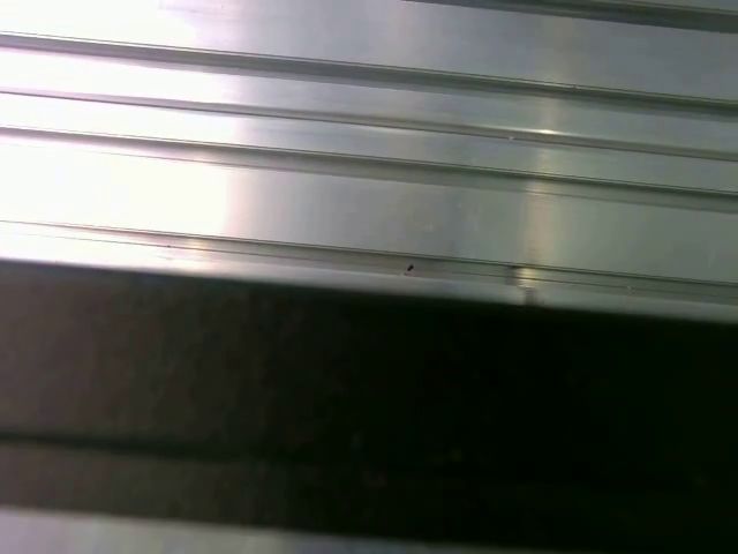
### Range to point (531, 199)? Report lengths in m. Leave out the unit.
0.200

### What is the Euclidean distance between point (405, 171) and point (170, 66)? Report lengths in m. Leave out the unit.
0.108

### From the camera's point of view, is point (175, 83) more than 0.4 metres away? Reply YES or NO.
NO

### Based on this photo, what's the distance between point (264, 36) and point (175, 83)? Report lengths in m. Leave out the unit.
0.042

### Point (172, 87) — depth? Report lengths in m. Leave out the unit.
0.191

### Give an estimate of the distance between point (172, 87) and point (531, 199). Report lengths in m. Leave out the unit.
0.161

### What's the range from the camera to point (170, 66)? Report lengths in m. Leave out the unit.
0.190

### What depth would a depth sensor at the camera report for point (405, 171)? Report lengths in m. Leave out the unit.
0.199

